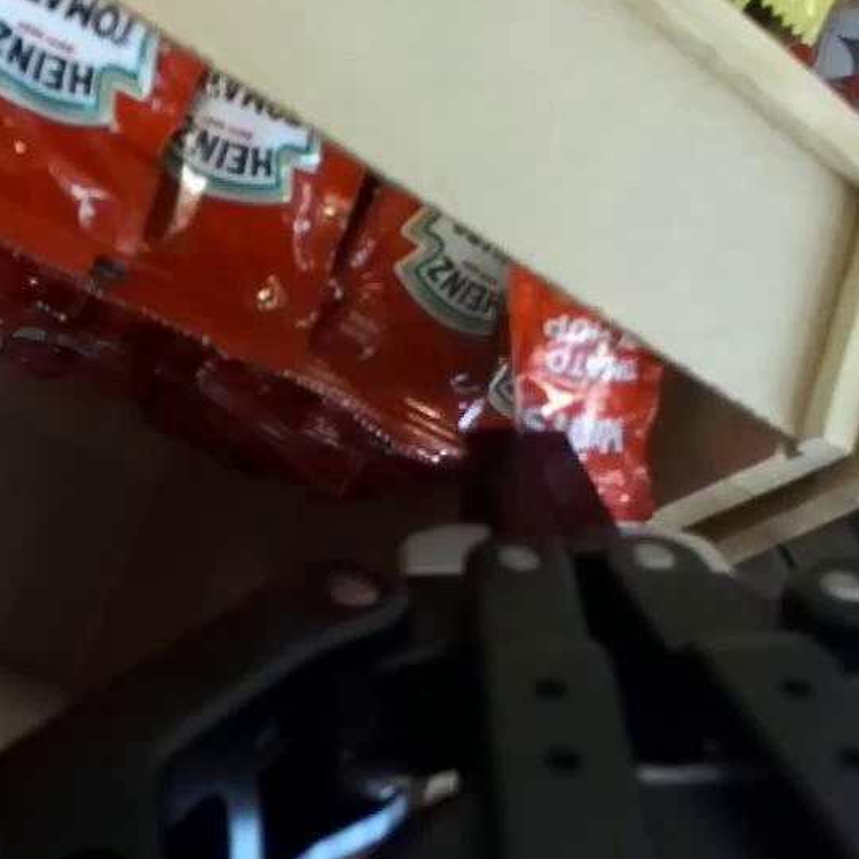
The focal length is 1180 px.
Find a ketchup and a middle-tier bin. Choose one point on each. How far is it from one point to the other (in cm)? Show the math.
Ketchup: pixel (243, 280), depth ≈ 15.7 cm
Middle-tier bin: pixel (464, 53), depth ≈ 14.0 cm
Offset across the image ≈ 3.8 cm
Depth offset = 15.7 - 14.0 = 1.7 cm
Distance = √(offset across the image² + depth offset²) = √(3.8² + 1.7²) = 4.2 cm
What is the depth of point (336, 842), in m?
0.12
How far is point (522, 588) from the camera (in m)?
0.12
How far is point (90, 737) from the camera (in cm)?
9.8
